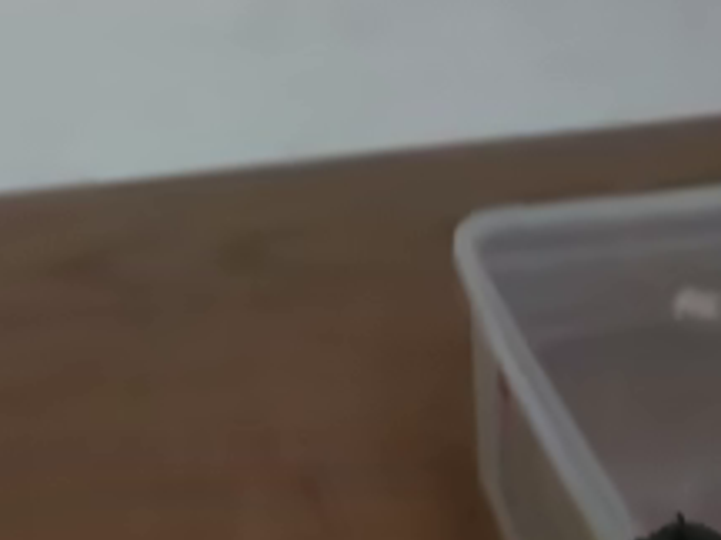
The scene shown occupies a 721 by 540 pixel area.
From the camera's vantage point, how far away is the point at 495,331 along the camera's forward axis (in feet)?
1.056

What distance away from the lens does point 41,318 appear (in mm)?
502

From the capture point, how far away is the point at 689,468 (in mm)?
421

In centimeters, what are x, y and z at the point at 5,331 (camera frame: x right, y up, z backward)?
(-16.7, -3.0, -49.3)

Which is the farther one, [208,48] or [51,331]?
[208,48]

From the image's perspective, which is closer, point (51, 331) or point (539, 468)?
point (539, 468)

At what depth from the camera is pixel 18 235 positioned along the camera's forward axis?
0.575m

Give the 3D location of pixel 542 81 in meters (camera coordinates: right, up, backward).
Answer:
(0.100, 0.109, -0.658)

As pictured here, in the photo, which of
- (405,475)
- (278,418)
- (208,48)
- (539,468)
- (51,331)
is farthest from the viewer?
(208,48)

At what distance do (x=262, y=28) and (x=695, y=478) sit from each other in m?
0.325

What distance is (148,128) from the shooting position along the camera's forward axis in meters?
0.619

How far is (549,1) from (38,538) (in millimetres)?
415

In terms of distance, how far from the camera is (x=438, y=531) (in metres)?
0.392

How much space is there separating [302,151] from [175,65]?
0.093 meters

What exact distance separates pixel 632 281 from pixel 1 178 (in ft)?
1.243

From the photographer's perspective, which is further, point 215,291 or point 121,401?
point 215,291

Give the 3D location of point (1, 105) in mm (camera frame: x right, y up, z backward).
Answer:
(-204, 94, -592)

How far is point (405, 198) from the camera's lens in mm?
607

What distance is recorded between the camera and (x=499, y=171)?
63.4 cm

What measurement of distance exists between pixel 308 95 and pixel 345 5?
0.183 feet

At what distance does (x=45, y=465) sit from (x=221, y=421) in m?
0.072

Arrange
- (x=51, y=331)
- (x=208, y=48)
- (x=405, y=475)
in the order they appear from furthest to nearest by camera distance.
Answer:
(x=208, y=48) → (x=51, y=331) → (x=405, y=475)

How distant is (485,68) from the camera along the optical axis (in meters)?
0.645
